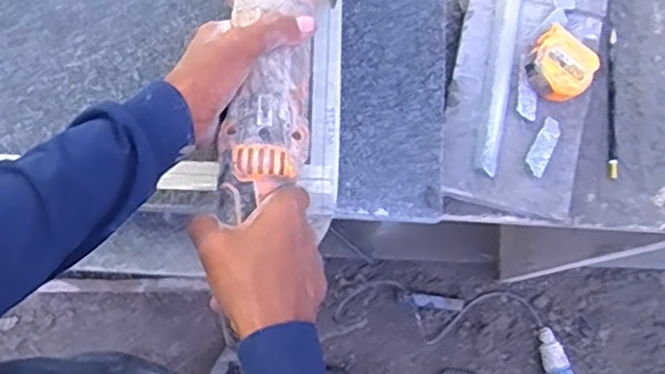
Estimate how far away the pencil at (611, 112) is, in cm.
63.3
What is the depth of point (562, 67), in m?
0.595
